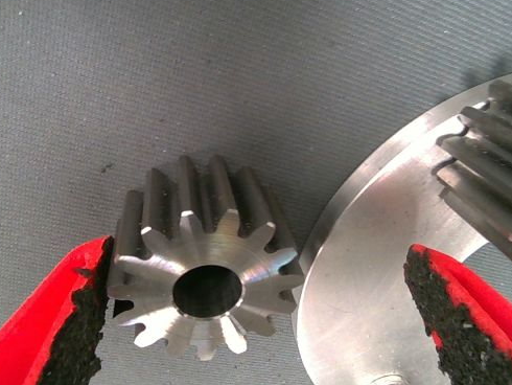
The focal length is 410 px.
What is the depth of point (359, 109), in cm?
10.4
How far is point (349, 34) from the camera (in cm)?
9.5
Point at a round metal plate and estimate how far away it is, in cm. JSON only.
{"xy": [358, 323], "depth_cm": 12.9}
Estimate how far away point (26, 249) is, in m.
0.11
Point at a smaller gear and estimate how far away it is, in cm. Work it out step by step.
Location: (210, 262)
Edge pixels: (116, 242), (301, 274)
Apparent size = √((301 − 116)² + (274 − 242)²) = 188 px
True size ≈ 4.0 cm
Distance from the camera = focal length × true size ÷ apparent size = 410 × 4.0 ÷ 188 = 8.7 cm
